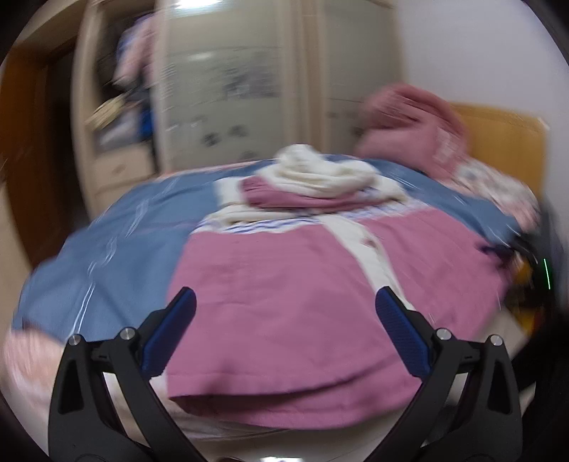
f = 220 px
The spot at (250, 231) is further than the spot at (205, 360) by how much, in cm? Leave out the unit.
22.5
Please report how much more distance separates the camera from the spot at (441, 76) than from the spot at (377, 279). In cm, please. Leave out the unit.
72.9
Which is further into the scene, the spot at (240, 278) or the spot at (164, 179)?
spot at (164, 179)
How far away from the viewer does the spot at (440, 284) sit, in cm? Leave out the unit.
25.4
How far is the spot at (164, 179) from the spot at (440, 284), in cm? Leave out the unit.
112.4
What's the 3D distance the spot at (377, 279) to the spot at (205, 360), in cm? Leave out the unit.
22.3
